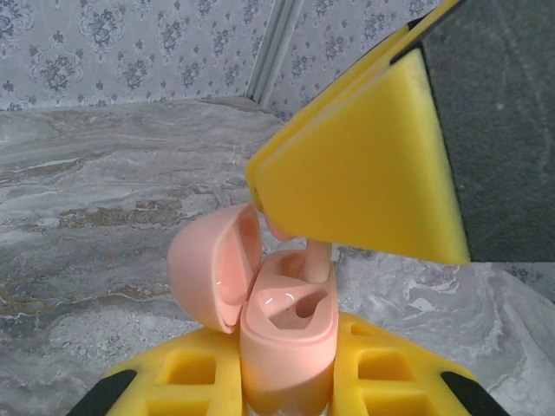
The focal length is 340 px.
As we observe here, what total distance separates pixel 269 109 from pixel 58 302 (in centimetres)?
65.9

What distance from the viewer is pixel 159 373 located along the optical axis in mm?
61

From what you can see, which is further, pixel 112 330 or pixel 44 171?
pixel 44 171

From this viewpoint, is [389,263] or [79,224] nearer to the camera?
[79,224]

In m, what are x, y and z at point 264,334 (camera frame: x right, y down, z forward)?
(-0.002, 0.023, 0.061)

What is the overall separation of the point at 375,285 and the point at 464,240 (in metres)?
0.372

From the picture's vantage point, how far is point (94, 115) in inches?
18.34

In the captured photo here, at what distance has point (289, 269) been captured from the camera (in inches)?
3.28

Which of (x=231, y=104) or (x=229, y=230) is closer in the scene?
(x=229, y=230)

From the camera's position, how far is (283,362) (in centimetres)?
6.0

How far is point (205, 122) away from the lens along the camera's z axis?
1.875 feet

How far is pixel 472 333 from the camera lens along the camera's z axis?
398mm

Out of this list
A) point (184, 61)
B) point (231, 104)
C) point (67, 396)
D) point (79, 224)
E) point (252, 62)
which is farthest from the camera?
point (252, 62)

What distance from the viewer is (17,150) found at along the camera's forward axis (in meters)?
0.357

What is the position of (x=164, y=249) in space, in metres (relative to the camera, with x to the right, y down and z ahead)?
(-0.108, 0.040, 0.328)

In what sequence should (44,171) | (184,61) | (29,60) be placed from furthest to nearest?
(184,61) → (29,60) → (44,171)

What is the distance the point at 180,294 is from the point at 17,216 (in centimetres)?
31.0

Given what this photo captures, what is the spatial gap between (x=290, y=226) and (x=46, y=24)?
493mm

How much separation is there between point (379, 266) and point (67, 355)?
0.344m

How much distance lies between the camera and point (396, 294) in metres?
0.403

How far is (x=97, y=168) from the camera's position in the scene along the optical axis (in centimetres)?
38.3

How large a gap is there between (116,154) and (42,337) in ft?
0.804

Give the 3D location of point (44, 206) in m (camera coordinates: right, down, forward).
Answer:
(-0.216, -0.001, 0.315)
